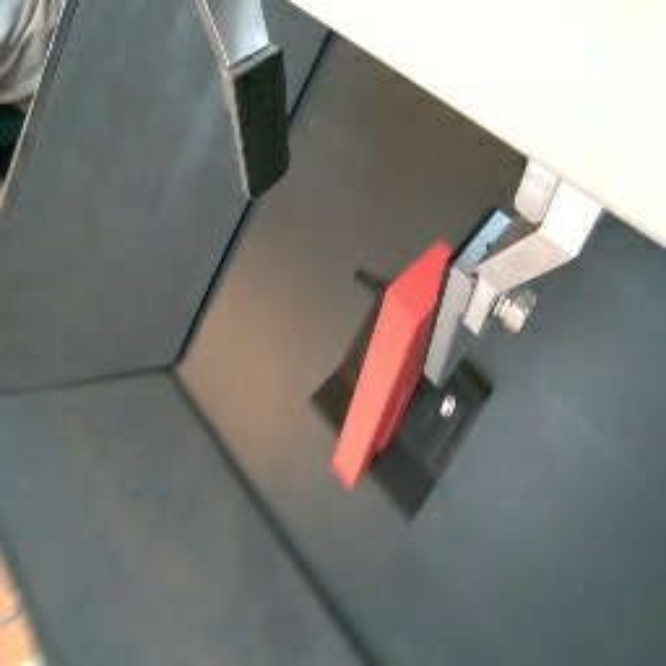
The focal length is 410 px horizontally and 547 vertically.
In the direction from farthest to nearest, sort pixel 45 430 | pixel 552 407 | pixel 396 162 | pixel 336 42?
pixel 45 430, pixel 336 42, pixel 396 162, pixel 552 407

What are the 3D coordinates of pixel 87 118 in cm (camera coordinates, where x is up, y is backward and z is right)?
(15.9, -39.7, -23.6)

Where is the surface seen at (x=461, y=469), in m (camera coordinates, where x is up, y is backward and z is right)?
(-0.089, -0.352, 0.119)

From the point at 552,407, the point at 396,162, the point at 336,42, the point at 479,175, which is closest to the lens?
the point at 552,407

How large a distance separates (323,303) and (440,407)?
13.8 cm

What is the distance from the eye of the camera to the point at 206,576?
39.8 centimetres

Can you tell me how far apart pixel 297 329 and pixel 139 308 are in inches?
7.47

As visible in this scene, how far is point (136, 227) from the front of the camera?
0.436m

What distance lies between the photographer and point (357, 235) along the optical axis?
1.305 feet

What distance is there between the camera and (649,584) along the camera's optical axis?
294 mm

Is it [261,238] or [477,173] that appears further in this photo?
[261,238]

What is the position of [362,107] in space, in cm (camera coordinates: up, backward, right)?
(16.6, -39.8, 3.7)

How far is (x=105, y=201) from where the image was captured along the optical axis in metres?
0.423

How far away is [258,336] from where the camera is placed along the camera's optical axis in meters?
0.446

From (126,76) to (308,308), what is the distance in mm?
246

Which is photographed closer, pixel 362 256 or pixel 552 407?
pixel 552 407

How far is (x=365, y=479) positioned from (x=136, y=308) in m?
0.294

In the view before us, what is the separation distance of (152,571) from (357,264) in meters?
0.303

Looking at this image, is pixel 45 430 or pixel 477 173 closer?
pixel 477 173

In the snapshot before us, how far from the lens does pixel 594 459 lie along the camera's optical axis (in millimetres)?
309

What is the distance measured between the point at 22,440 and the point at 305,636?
0.346 metres

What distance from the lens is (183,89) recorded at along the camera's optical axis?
1.321 ft

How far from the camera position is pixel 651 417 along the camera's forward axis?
295 mm
